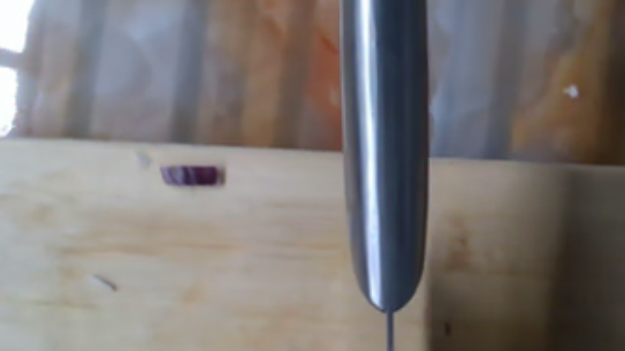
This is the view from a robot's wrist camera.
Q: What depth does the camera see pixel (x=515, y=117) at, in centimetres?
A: I'd estimate 30.6cm.
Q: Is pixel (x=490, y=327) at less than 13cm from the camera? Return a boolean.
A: false
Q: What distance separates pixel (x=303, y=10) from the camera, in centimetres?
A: Depth: 32.3cm.
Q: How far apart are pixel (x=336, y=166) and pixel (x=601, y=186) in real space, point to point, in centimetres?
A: About 9.2cm.
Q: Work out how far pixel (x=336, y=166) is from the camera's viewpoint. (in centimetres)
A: That's 29.8cm.
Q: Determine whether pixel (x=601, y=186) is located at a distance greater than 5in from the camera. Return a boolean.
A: true
